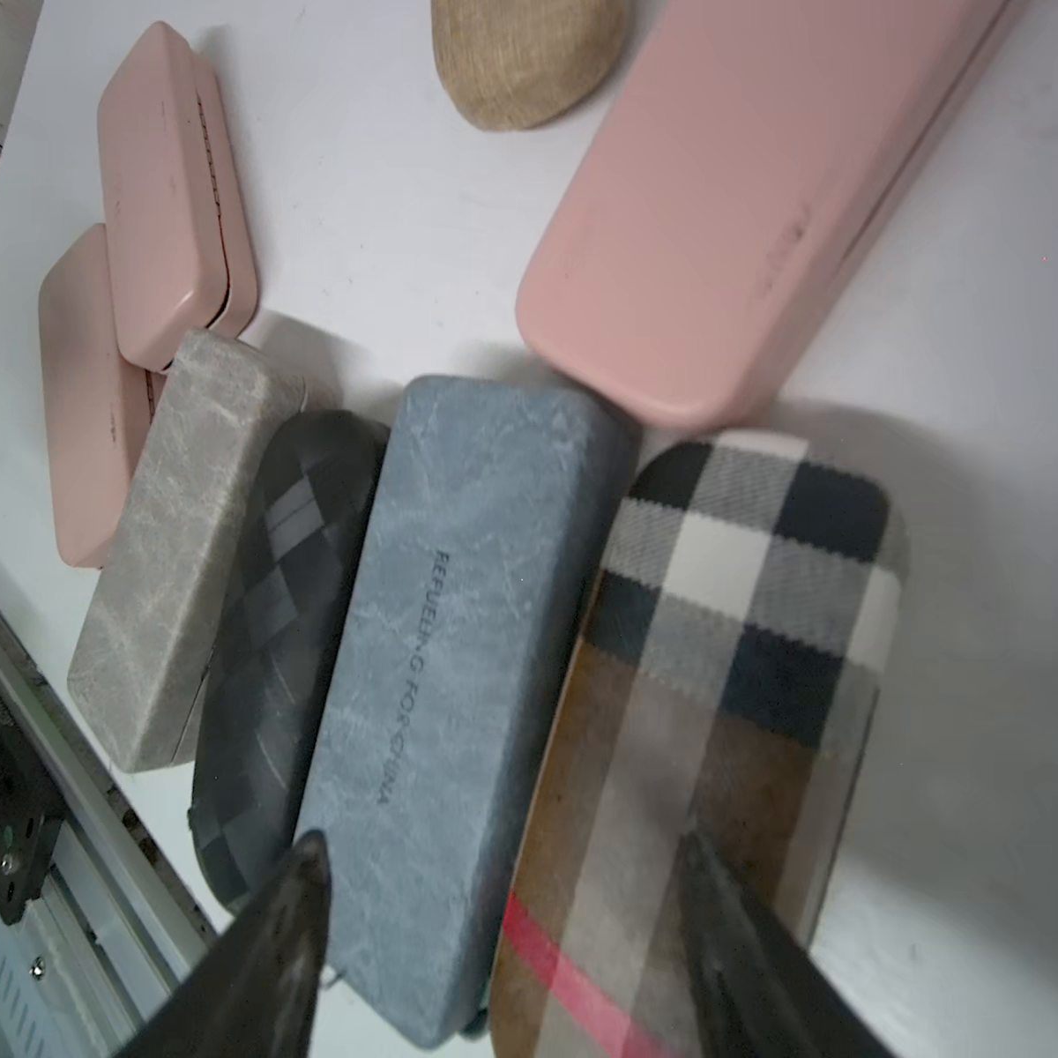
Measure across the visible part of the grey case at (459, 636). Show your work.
Real size ≈ 15.4 cm
Edges: (358, 991), (530, 388)
Apparent size = sqrt((530 - 358)^2 + (991 - 388)^2) = 627 px
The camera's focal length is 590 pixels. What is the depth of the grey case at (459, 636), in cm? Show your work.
Depth = focal length * real size / apparent size = 590 * 15.4 / 627 = 14.5 cm
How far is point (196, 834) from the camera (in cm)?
19.6
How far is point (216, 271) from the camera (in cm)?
25.7
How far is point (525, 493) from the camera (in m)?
0.147
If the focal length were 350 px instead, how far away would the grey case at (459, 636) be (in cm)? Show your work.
Depth = focal length * real size / apparent size = 350 * 15.4 / 627 = 8.6 cm
